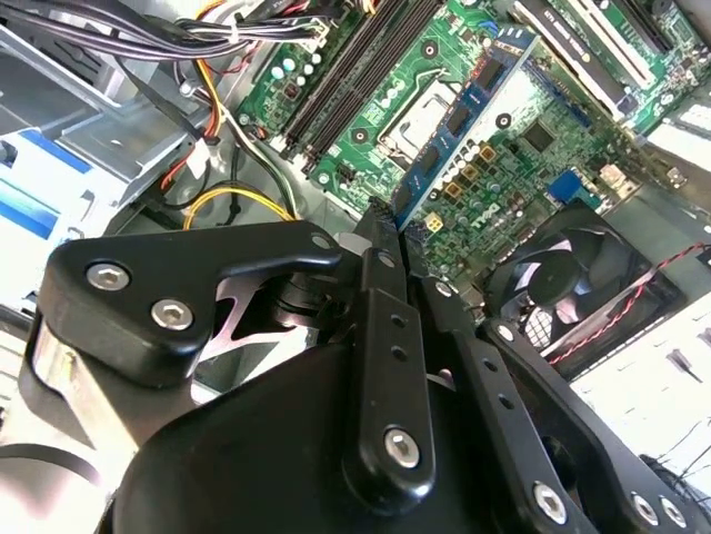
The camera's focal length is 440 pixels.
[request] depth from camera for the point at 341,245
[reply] Measured from the camera, the point at 341,245 is 0.126 meters away.
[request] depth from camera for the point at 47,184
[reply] Measured from the camera, the point at 47,184 is 0.182 meters away.
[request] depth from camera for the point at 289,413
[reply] Measured from the camera, the point at 289,413 is 0.070 meters away.
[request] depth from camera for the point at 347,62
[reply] Measured from the camera, the point at 347,62 is 0.294 meters away.
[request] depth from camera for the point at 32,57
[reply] Measured from the camera, the point at 32,57 is 0.211 meters away.
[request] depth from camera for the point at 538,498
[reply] Measured from the camera, the point at 538,498 is 0.062 meters away.
